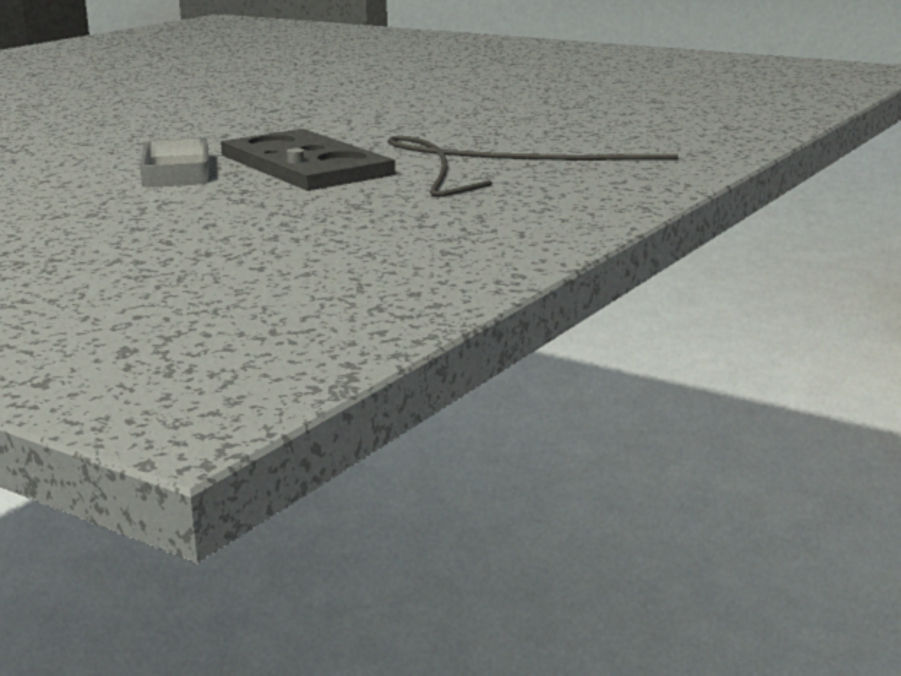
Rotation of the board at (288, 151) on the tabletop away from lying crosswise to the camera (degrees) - 55 deg
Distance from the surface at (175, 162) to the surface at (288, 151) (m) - 0.094 m
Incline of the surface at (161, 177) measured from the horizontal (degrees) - 90 deg
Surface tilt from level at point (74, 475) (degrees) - 90 deg
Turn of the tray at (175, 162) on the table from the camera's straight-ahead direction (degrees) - 10 deg
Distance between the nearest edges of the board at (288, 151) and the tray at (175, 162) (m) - 0.011 m
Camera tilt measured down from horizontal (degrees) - 21 deg
